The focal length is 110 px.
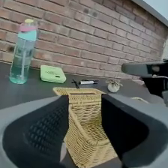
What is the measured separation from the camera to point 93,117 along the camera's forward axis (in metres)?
0.364

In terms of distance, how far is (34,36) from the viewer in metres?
0.421

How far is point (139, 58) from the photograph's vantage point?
1.049 m

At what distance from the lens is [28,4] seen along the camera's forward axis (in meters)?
0.490

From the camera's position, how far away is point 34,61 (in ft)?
2.164

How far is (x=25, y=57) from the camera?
442 mm

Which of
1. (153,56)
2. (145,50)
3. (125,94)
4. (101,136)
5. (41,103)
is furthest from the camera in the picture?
(153,56)

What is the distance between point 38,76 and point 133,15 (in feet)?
2.926

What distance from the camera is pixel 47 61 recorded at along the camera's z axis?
27.28 inches

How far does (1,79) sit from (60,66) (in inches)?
14.77

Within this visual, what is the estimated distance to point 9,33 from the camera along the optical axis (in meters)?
0.528

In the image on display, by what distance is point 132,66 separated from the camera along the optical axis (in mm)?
234

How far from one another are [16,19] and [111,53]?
0.714 m

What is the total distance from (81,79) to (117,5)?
62.6cm

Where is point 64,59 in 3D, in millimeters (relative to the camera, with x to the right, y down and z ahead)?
(-127, -155, 734)

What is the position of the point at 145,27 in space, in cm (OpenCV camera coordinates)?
(60.4, -50.9, 90.9)

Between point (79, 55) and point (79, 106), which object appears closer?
point (79, 106)

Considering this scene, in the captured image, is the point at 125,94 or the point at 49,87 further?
the point at 125,94

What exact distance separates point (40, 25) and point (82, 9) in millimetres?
295

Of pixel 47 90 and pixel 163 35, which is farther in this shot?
pixel 163 35

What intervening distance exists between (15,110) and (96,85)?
0.649 metres

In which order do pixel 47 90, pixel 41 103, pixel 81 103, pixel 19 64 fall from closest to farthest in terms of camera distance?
pixel 41 103 → pixel 81 103 → pixel 19 64 → pixel 47 90

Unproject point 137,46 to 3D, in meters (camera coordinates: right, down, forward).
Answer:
(0.512, -0.330, 0.964)
